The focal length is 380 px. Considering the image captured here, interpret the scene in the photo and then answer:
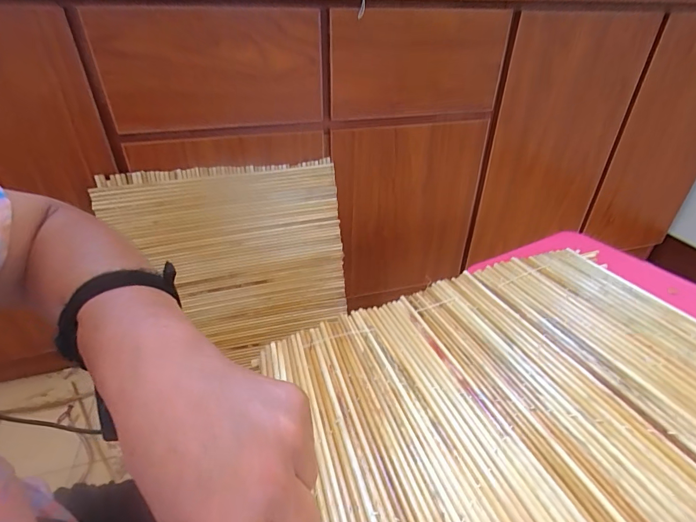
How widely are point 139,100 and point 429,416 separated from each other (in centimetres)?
66.4

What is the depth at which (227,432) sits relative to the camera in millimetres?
176

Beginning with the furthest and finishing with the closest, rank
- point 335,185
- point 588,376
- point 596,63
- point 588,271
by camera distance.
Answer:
point 596,63 > point 335,185 > point 588,271 > point 588,376

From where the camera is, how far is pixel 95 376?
7.90 inches

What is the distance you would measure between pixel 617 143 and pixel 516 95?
0.360m

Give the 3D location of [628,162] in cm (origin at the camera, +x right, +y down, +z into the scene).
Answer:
(83.1, -29.1, 113.7)

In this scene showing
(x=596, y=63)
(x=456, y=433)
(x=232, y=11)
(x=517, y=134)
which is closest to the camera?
(x=456, y=433)

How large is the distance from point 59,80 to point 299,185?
422 mm

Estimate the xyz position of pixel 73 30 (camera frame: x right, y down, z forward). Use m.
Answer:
(-0.412, -0.346, 0.575)

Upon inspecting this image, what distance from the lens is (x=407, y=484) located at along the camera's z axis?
0.280 m

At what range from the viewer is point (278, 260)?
2.666ft

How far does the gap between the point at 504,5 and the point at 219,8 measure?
538mm

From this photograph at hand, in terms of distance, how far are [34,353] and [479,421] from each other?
955 mm

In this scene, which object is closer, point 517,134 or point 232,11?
point 232,11

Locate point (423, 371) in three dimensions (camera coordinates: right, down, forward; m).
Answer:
(0.074, 0.109, 0.378)

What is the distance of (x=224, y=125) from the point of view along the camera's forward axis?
2.329ft

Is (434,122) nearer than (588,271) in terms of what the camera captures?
No

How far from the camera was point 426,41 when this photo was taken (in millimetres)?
708

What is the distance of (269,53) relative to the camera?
2.139 feet

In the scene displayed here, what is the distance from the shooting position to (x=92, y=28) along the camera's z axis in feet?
1.879

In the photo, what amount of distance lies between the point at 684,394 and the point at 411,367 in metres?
0.223

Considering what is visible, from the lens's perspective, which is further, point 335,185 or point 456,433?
point 335,185

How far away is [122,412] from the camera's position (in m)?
0.187
